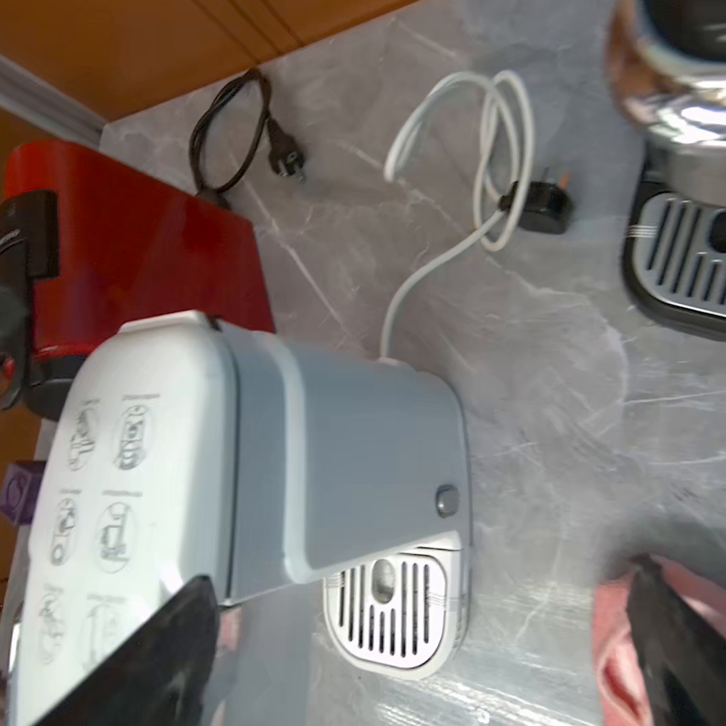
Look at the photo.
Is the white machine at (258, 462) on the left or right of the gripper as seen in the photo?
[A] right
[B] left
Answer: [B] left
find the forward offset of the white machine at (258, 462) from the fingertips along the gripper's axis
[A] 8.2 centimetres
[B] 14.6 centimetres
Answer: [A] 8.2 centimetres
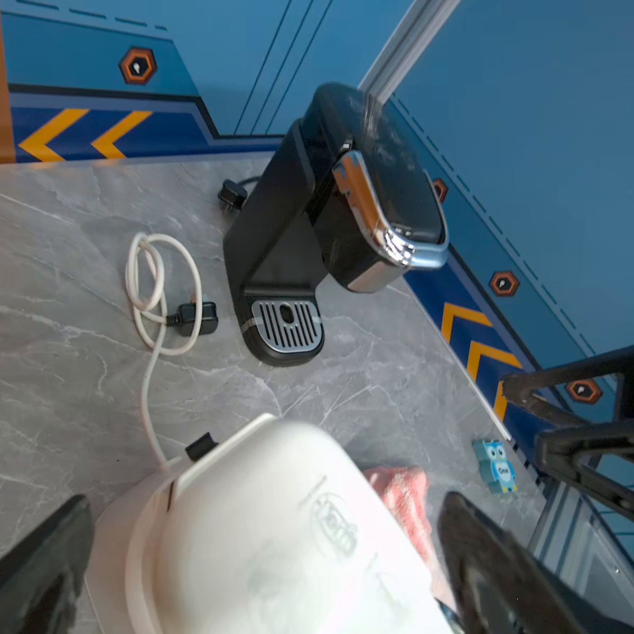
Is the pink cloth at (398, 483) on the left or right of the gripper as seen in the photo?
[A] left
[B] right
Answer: [B] right
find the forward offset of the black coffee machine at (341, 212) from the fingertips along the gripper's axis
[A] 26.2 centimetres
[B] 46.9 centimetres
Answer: [A] 26.2 centimetres
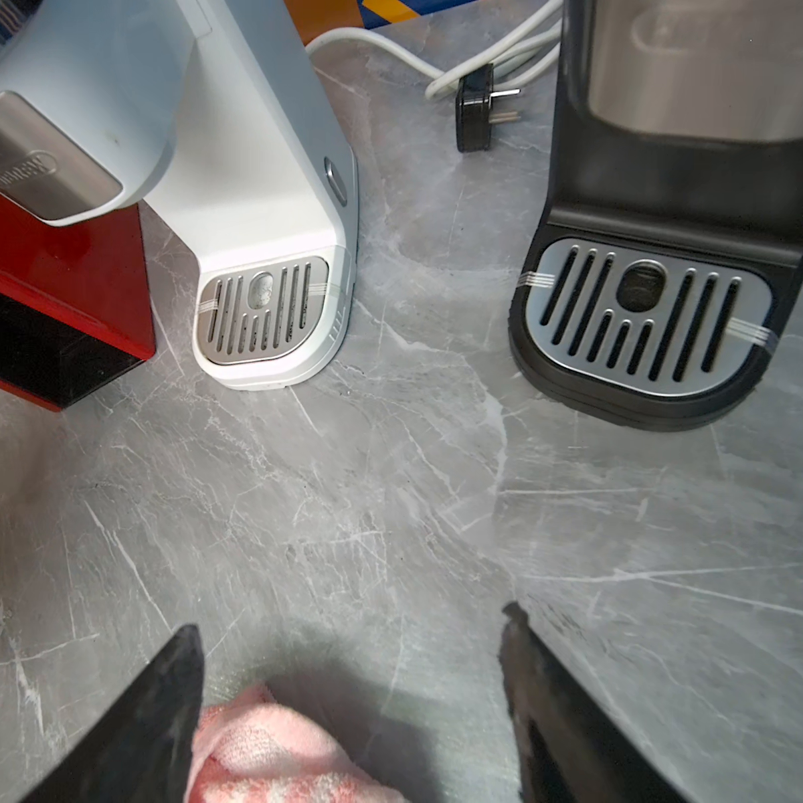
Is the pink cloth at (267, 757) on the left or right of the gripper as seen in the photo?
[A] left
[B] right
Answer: [A] left
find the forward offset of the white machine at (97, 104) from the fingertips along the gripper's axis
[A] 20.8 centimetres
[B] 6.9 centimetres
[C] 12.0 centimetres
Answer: [C] 12.0 centimetres
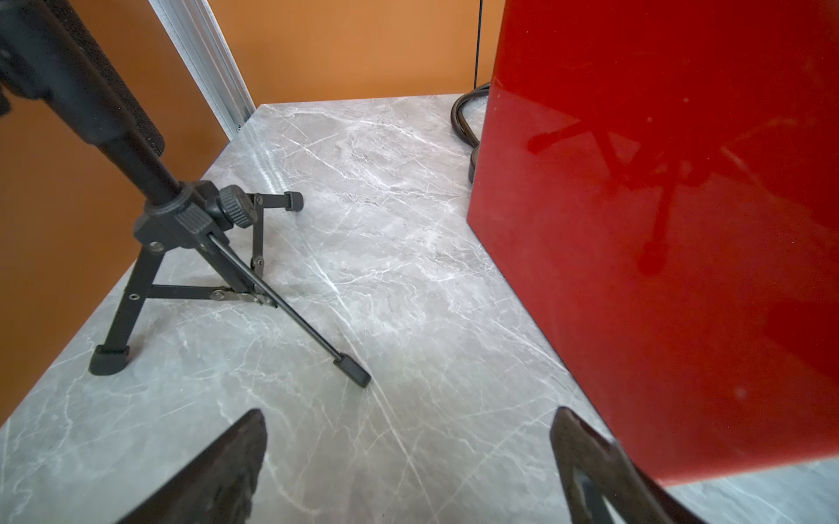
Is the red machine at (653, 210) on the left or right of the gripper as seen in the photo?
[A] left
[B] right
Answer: [B] right
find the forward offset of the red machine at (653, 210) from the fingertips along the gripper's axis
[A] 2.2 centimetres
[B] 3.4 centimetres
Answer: [B] 3.4 centimetres
